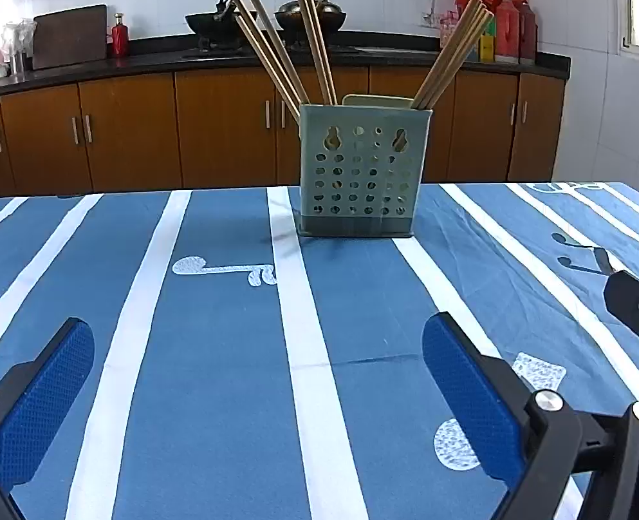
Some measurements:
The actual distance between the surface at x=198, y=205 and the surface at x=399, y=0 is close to 196.9 centimetres.
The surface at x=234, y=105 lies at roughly 138.7 centimetres from the camera.
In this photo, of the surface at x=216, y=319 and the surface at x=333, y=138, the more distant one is the surface at x=333, y=138.
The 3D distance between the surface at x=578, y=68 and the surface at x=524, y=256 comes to 187.3 centimetres.
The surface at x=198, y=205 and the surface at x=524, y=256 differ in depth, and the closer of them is the surface at x=524, y=256.
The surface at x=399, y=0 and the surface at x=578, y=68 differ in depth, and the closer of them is the surface at x=578, y=68.
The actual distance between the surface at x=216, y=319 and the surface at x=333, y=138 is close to 19.8 centimetres.
